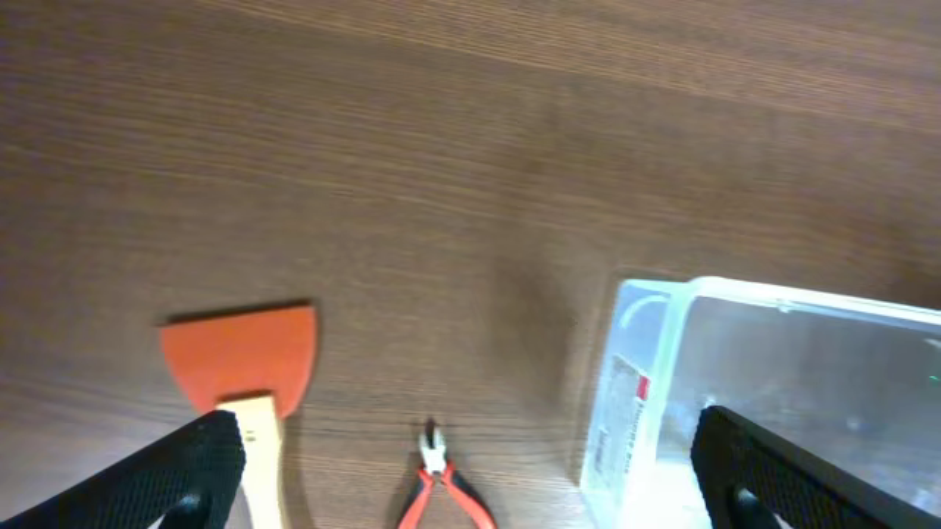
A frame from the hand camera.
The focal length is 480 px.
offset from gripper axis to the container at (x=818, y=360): right: 10.3 inches; down: 5.9 inches
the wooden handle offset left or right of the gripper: left: 5.3 inches
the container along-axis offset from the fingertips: 8.6 inches
